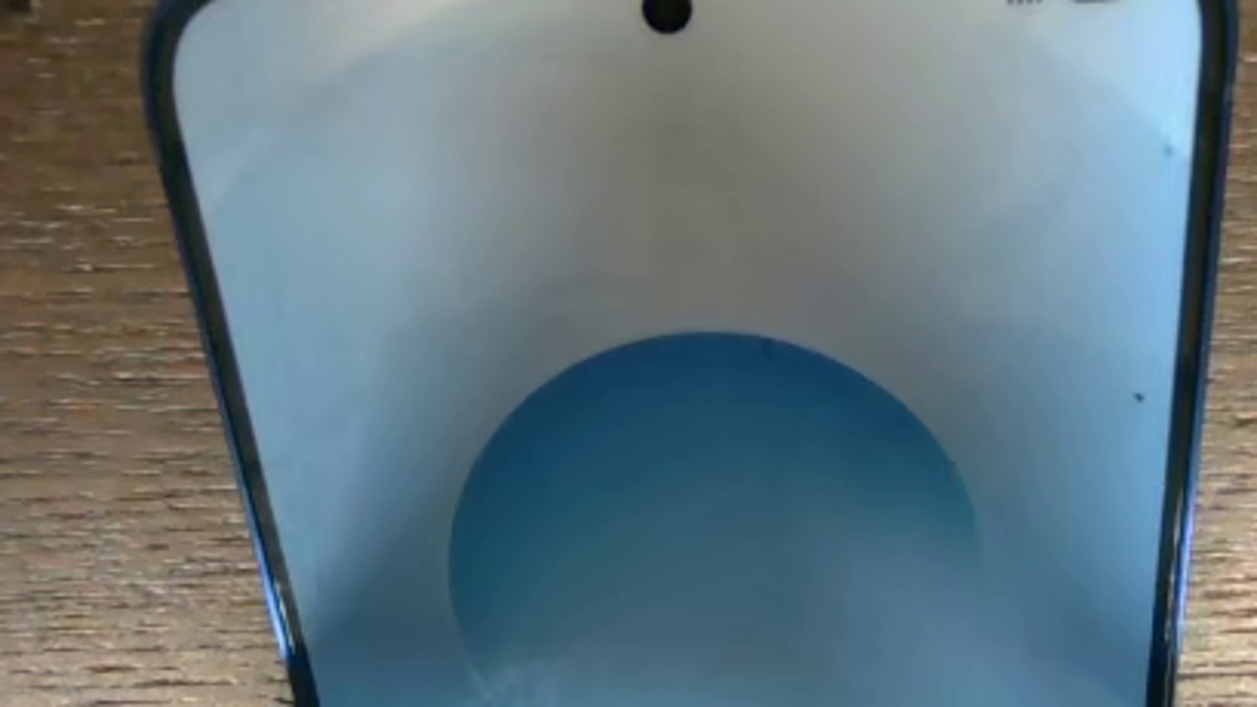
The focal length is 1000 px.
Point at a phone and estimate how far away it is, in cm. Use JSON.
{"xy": [693, 213], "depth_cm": 7.1}
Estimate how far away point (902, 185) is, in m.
0.070
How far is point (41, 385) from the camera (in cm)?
8.7
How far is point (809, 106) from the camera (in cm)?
6.8
